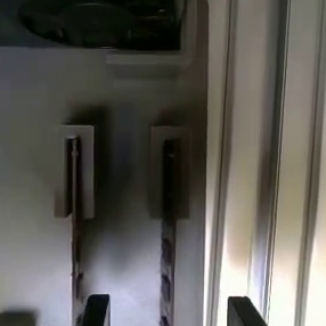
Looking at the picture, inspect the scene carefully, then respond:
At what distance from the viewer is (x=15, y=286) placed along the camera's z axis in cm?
18.8

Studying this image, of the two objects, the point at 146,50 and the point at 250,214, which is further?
the point at 250,214

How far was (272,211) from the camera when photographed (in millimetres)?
198

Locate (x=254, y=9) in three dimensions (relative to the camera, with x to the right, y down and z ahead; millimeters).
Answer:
(38, -64, 192)

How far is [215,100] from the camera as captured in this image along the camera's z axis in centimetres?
19.3

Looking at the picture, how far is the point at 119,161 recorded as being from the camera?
0.614 feet

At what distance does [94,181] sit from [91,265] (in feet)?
0.118

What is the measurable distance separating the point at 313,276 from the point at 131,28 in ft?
0.437

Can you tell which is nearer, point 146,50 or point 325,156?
point 146,50

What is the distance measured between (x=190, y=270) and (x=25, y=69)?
0.109 metres

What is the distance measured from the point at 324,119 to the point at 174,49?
0.075m

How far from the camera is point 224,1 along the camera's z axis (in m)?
0.191

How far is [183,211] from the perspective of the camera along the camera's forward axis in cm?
18.0

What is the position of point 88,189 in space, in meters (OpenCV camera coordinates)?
(-0.029, 0.010, 0.172)

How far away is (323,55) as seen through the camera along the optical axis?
0.194 m

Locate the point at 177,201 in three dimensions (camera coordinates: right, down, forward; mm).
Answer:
(5, 15, 178)

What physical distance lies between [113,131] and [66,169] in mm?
30

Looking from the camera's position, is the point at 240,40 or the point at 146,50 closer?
the point at 146,50

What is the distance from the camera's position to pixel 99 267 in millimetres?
189

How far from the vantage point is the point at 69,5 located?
0.127 meters

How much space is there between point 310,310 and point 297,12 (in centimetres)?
12.9
